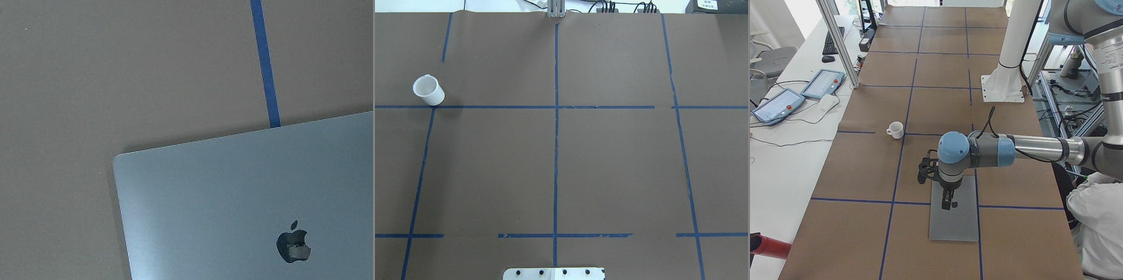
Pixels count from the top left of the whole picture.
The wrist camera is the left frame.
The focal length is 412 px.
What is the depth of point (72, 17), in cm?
39.9
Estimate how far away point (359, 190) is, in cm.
38.7
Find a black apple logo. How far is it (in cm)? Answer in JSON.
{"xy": [294, 242], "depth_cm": 38.9}
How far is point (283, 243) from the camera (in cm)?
39.0
